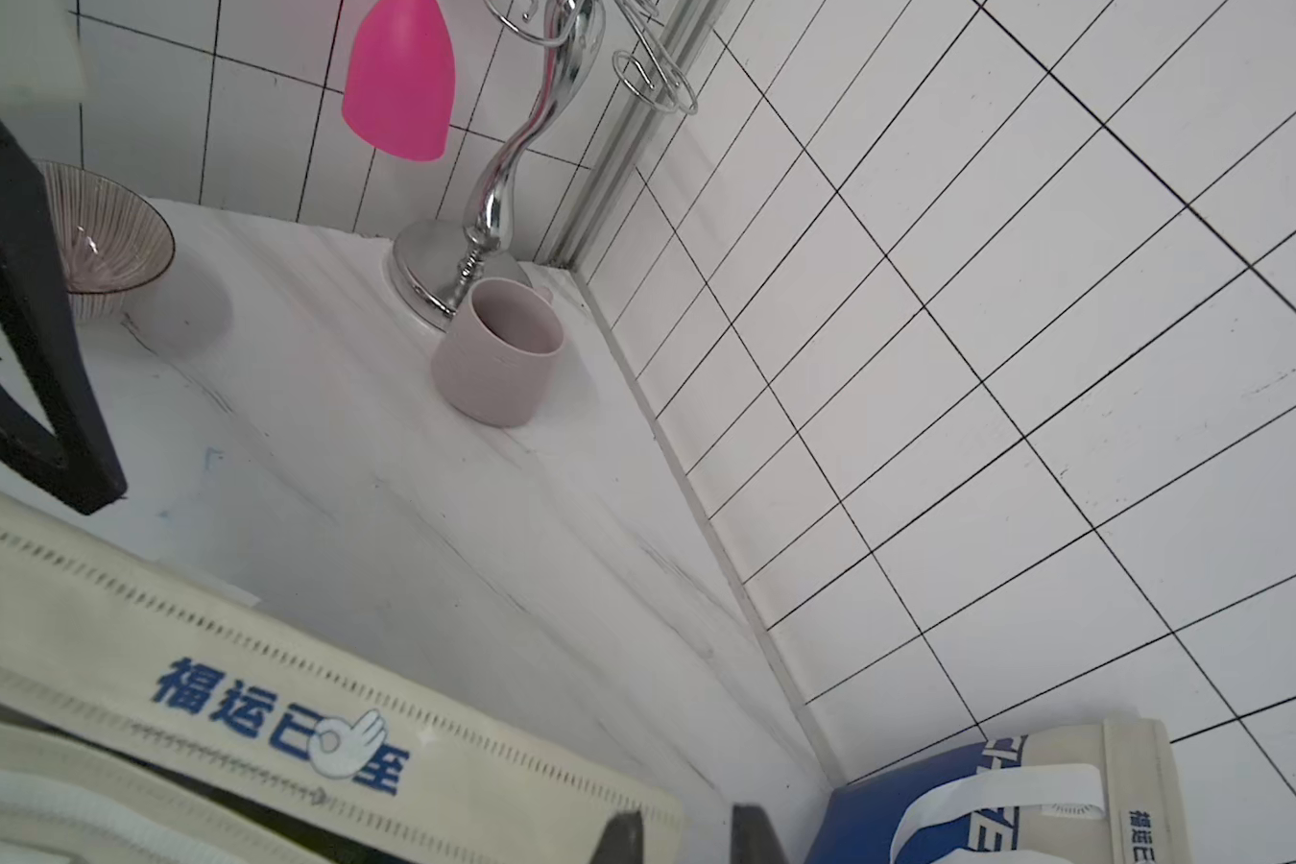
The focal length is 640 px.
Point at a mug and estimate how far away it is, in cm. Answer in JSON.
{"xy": [498, 352], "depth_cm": 54.2}
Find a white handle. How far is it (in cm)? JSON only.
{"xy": [1062, 788], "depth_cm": 39.9}
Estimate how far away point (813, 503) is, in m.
0.63
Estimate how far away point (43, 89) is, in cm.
9.1
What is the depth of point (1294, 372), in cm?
38.8
